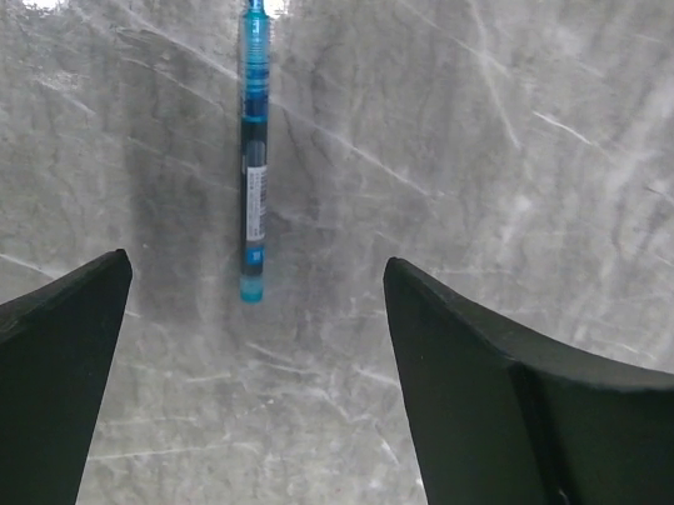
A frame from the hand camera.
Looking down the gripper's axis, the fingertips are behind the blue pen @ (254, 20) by 6 cm.
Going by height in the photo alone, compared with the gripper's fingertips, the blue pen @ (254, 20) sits higher.
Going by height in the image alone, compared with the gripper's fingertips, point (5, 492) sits lower.
